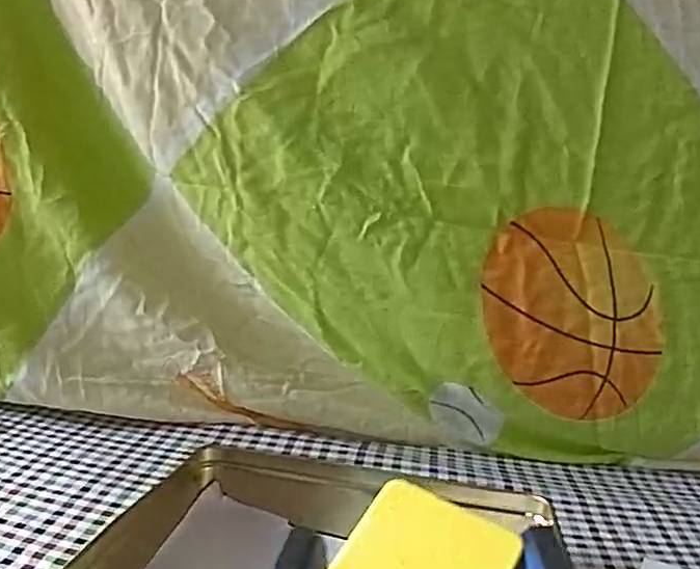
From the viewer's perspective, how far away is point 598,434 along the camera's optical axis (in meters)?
0.466

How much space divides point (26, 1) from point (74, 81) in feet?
0.306

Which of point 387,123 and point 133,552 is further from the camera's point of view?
point 387,123

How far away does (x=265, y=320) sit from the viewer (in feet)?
1.562

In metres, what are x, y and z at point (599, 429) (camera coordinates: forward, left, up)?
(0.464, -0.197, -0.111)

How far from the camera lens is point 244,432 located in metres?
0.487

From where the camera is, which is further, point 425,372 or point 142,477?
point 425,372

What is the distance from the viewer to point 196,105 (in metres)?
0.438

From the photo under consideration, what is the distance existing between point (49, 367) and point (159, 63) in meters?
0.245

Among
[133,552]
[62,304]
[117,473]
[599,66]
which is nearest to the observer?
[133,552]

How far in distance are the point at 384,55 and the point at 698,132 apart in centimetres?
24.5

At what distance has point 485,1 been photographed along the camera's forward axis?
0.424 meters

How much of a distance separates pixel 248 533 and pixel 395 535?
239 mm

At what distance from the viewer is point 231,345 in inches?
18.93

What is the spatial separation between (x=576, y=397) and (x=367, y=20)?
12.56 inches

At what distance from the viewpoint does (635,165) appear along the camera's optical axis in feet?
1.425

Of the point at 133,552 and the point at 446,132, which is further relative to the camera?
the point at 446,132

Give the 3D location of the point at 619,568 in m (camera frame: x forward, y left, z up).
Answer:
(0.329, -0.161, -0.168)

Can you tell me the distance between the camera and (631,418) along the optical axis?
46.0cm

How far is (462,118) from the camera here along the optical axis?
17.04 inches

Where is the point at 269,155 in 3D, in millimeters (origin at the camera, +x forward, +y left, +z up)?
(441, 57, 92)

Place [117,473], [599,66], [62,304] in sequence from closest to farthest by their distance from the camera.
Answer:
[117,473] → [599,66] → [62,304]

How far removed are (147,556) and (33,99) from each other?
35.9 cm
